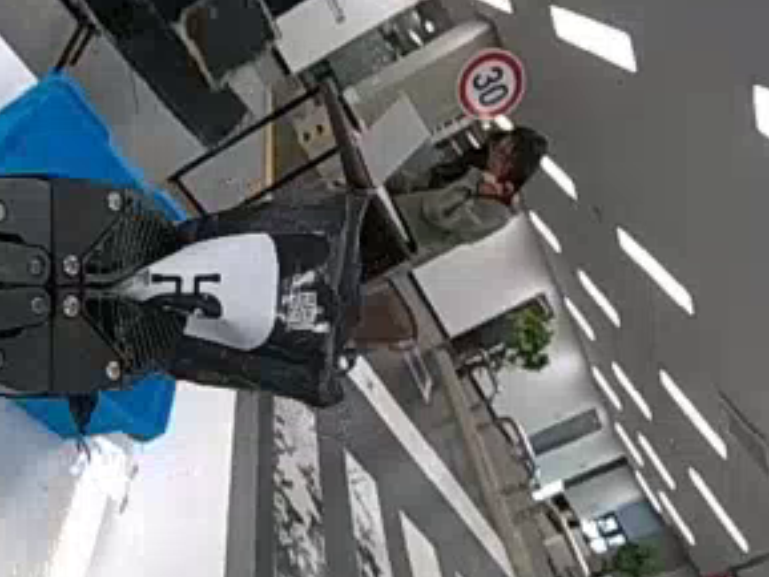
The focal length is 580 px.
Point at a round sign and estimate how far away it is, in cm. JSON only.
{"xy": [490, 83], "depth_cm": 358.0}
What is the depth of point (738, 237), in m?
3.541
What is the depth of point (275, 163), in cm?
542.8
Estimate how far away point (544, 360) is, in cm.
771.9
